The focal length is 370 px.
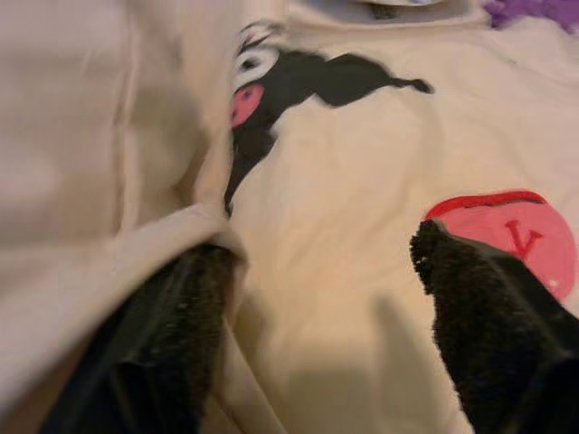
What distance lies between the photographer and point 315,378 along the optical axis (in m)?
0.16

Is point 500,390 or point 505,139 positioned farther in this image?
point 505,139

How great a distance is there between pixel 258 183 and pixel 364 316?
0.11m

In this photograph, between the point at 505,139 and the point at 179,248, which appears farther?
the point at 505,139

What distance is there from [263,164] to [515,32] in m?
0.28

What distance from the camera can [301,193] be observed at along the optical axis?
229mm

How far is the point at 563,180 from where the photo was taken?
21.2cm

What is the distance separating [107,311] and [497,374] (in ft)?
0.24

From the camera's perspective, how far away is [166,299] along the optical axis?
0.07 m

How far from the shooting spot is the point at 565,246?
0.613ft

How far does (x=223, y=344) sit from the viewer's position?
87 millimetres

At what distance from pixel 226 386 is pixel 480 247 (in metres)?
0.07

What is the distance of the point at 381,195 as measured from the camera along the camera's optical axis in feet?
0.72

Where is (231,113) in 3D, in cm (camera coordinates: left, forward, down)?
(4.8, 30.3, -8.0)

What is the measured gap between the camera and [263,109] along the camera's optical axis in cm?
28.7

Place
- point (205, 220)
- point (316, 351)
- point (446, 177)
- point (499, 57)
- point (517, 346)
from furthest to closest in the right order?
1. point (499, 57)
2. point (446, 177)
3. point (316, 351)
4. point (205, 220)
5. point (517, 346)

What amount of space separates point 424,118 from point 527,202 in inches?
3.53

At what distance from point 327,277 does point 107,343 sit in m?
0.14

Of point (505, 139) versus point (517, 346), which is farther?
point (505, 139)

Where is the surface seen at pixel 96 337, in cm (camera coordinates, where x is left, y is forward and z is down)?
(3.3, 6.3, 2.2)

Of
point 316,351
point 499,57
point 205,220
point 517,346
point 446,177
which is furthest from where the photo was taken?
point 499,57

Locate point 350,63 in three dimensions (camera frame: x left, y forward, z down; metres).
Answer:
(-0.053, 0.315, -0.127)

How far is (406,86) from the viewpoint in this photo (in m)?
0.29
